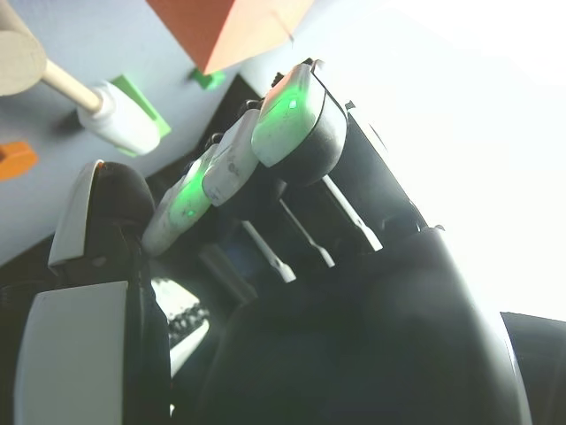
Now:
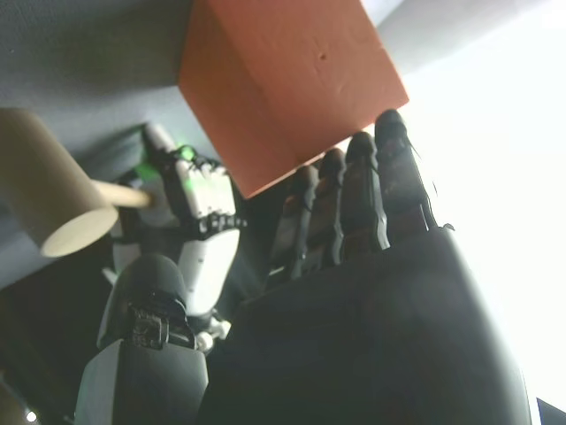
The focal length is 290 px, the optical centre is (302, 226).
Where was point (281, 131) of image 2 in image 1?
out of view
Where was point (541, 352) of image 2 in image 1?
[512, 270]
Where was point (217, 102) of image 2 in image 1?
out of view
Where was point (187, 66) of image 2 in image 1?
out of view
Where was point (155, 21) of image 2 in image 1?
out of view
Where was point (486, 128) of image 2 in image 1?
[427, 59]
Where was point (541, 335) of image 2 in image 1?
[509, 253]
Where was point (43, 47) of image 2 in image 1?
out of view
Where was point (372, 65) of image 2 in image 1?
out of view
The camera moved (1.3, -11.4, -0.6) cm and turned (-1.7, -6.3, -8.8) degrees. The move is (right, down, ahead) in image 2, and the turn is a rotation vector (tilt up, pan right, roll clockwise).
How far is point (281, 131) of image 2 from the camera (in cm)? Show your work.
In image 1: out of view, so can't triangulate
Depth by eye: about 15.7 cm
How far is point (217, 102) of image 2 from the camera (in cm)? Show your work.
In image 1: out of view, so can't triangulate
Depth by eye: about 19.4 cm
